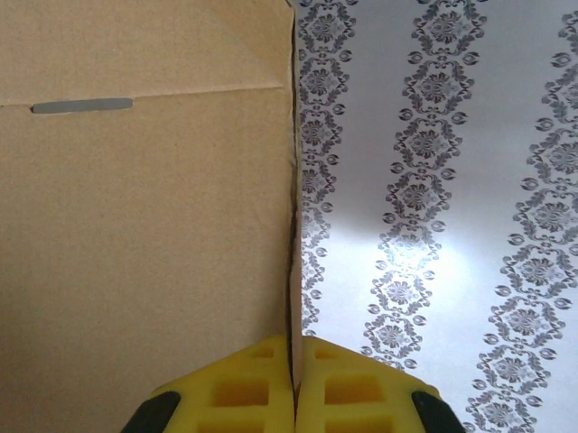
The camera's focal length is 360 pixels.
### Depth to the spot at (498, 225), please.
about 38 cm

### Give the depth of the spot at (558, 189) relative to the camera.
about 35 cm

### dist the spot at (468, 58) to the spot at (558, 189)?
about 16 cm

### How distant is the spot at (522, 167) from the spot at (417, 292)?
about 18 cm

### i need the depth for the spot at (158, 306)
about 12 cm

